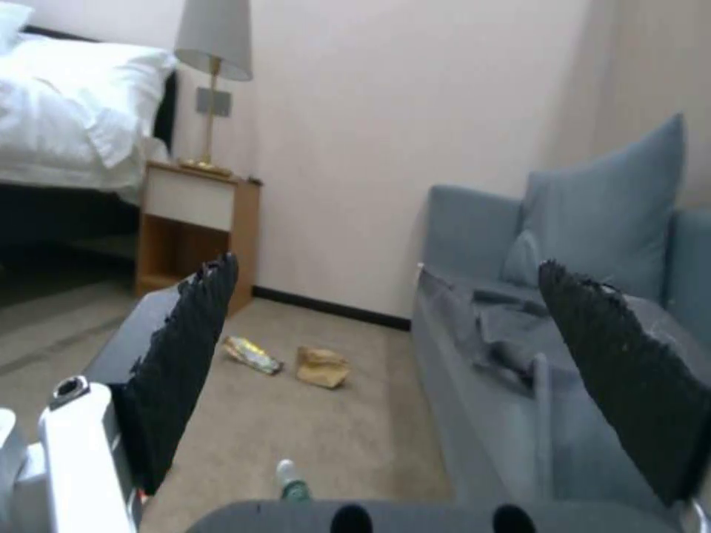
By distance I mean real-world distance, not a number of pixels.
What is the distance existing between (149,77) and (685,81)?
216.4 centimetres

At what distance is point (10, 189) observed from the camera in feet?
3.337

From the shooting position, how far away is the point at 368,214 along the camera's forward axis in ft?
6.073

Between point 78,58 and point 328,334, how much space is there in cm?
144.7

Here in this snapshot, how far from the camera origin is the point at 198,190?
1.462 m

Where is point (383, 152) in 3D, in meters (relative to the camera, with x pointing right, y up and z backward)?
(0.137, 0.441, -1.827)

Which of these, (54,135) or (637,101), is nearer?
(54,135)

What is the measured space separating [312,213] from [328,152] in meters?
0.247

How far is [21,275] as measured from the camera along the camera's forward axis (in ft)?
4.846

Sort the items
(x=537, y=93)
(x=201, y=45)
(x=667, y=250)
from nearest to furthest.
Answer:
1. (x=667, y=250)
2. (x=201, y=45)
3. (x=537, y=93)

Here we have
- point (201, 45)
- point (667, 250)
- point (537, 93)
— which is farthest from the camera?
point (537, 93)

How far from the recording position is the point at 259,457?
0.785 metres

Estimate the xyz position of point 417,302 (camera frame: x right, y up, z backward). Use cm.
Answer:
(24.6, -10.4, -145.1)

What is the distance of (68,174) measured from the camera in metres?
1.140

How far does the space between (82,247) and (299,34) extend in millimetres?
1398

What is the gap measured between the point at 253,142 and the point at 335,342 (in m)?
0.901

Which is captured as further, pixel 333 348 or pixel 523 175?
pixel 523 175

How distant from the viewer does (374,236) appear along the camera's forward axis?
1857 millimetres

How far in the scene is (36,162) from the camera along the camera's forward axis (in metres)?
1.027

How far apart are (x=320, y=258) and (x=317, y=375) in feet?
2.566

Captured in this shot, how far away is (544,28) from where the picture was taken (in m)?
1.728

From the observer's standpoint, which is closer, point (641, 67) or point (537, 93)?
point (641, 67)

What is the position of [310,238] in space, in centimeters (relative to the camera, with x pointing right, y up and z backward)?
(-23.5, 11.3, -186.7)
